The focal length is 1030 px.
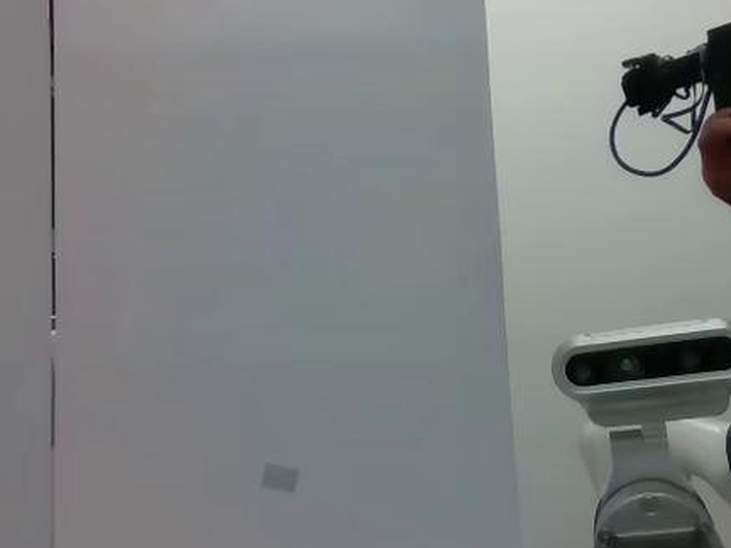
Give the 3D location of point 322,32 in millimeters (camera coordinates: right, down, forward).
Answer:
(-37, -210, 898)

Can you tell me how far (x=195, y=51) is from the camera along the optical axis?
0.896 meters

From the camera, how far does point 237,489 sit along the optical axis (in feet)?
2.778

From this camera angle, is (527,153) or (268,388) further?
(527,153)

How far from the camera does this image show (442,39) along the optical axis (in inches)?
35.31

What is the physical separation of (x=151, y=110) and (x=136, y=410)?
0.254m

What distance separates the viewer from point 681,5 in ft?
7.613

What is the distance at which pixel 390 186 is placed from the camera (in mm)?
880

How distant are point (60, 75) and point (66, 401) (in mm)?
277

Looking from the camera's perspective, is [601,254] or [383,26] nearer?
[383,26]

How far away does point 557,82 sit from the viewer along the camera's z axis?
228.3 cm

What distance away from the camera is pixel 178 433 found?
853 mm

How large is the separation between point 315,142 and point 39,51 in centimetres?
24.0

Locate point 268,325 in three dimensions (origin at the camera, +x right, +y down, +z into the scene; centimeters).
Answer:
(-8.1, 4.3, 86.5)

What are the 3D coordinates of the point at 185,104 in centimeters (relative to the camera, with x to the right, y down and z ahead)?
(-15.5, -14.6, 89.0)

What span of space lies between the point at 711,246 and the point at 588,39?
53.7 cm

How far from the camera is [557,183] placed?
7.313 feet

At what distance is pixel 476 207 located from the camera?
87.5 centimetres

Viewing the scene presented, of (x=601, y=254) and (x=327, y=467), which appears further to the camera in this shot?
(x=601, y=254)

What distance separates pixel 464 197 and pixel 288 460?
266mm

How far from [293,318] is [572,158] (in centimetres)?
149.4
